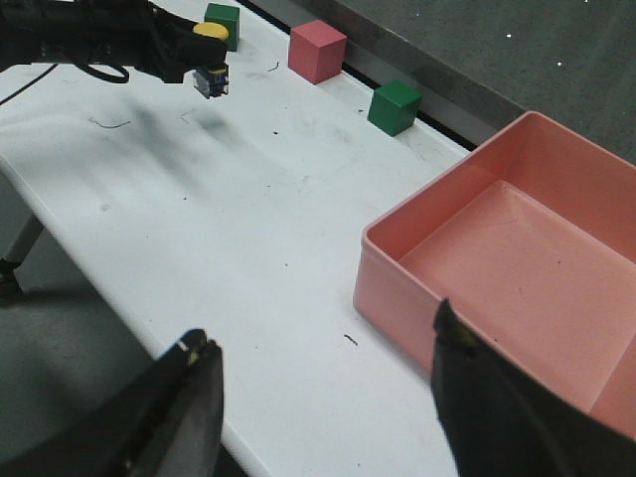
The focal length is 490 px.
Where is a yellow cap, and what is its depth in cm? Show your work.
Position in the image: (206, 29)
Opposite edges: (195, 25), (228, 33)
Size in pixels = sqrt((228 - 195)^2 + (33 - 25)^2) = 34 px
Actual size ≈ 3.7 cm
Depth = focal length * actual size / size in pixels = 490 * 3.7 / 34 = 53.3 cm
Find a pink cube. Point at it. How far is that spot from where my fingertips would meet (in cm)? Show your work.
Where the fingertips would meet: pixel (327, 361), depth ≈ 11.7 cm
Pink cube: pixel (316, 45), depth ≈ 68.8 cm
Forward = object depth - fingertip depth = 68.8 - 11.7 = 57.1 cm
Right of the fingertips ≈ -0.1 cm
Down from the fingertips ≈ -28.6 cm
Total distance = sqrt(forward^2 + right^2 + down^2) = sqrt(57.1^2 + (-0.1)^2 + (-28.6)^2) = 63.9 cm
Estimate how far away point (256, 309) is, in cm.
45.9
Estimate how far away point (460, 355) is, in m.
0.09
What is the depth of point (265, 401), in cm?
40.2
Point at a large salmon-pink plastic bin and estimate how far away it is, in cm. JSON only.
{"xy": [522, 236], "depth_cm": 56.9}
